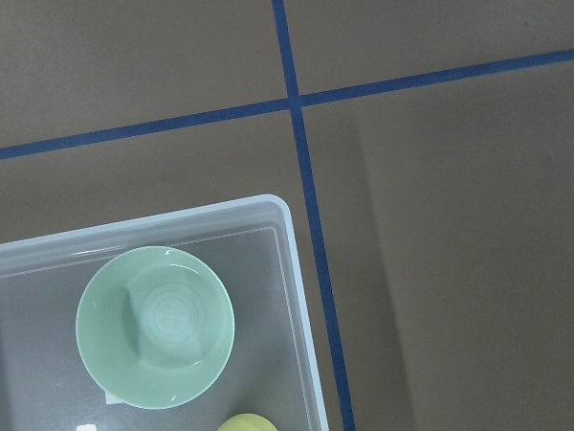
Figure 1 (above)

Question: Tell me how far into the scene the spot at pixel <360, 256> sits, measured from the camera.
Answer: 37 centimeters

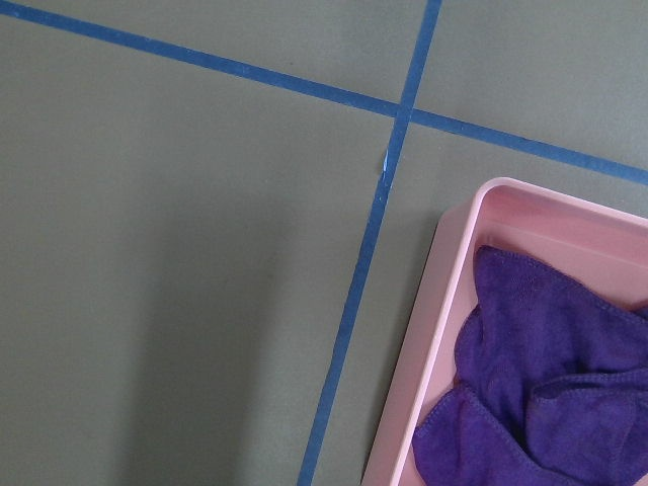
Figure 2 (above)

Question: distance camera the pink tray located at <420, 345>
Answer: 27 centimeters

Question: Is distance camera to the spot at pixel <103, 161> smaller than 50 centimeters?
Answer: yes

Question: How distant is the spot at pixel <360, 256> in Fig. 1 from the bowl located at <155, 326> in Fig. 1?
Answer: 18 centimeters

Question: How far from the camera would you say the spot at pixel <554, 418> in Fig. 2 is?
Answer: 32 centimeters

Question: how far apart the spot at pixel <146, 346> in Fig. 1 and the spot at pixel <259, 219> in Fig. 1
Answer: 14 centimeters

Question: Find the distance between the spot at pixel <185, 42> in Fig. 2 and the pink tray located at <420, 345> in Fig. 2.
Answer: 27 centimeters

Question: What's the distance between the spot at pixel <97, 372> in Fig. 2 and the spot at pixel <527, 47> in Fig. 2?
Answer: 39 centimeters

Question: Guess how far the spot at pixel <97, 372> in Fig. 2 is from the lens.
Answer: 34 centimeters

